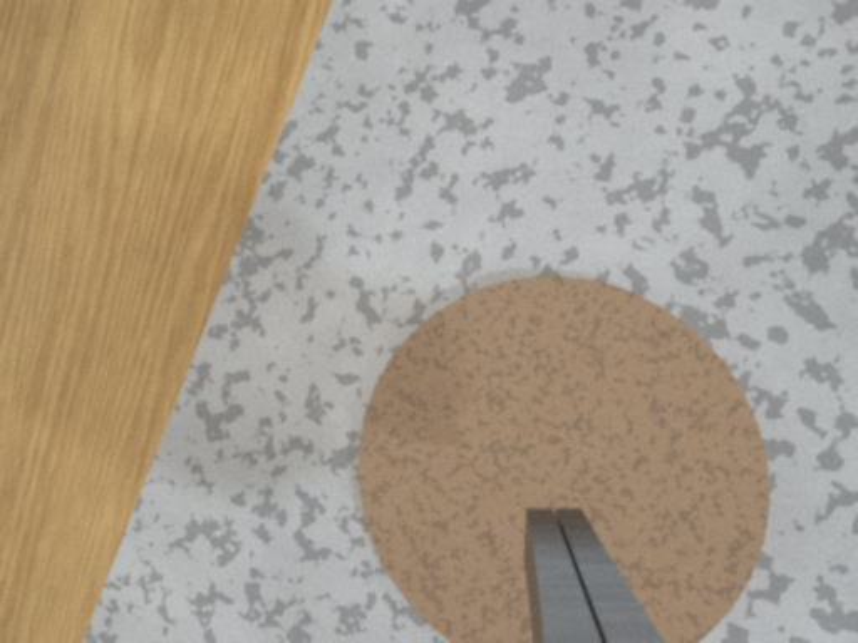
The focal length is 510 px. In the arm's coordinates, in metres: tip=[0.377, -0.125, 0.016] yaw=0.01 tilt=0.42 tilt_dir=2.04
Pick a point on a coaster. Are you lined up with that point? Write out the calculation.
Coaster: at (562, 437)
Where the gripper would land: (548, 494)
Error right in the picture ~ 0.004 m
Error up in the picture ~ 0.015 m
Picture right, in the arm's axes = (cos(yaw), sin(yaw)) = (cos(0.01), sin(0.01)) = (1.000, 0.010)
Picture up, in the arm's axes = (-sin(yaw), cos(yaw)) = (-0.010, 1.000)
Move = error right * picture right + error up * picture up = 0.004 * (1.000, 0.010) + 0.015 * (-0.010, 1.000) = (0.004, 0.015) m
Goal = tip + move = (0.377, -0.125) + (0.004, 0.015) = (0.381, -0.110) m
Length of the move = sqrt(0.004**2 + 0.015**2) = 0.016 m
Lined up (within 0.02 m)? 0.016 < 0.02, so yes
